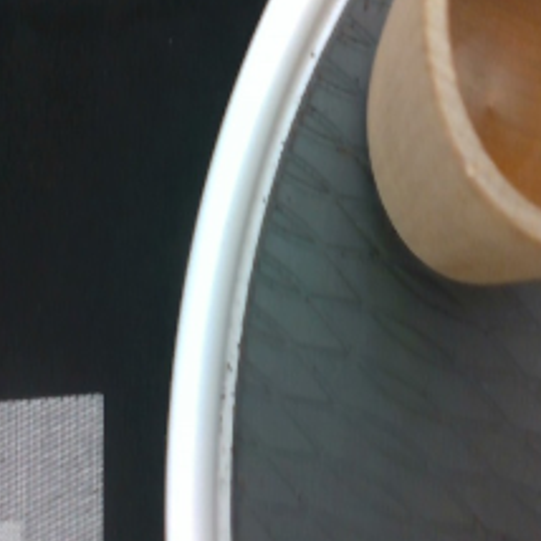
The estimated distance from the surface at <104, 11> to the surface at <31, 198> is 8.2 centimeters.
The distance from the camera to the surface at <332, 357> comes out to 17.1 centimeters.
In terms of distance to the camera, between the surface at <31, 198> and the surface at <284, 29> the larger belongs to the surface at <31, 198>.
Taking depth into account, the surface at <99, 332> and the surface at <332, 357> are 21.0 centimeters apart.
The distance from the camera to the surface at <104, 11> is 36.2 centimeters.
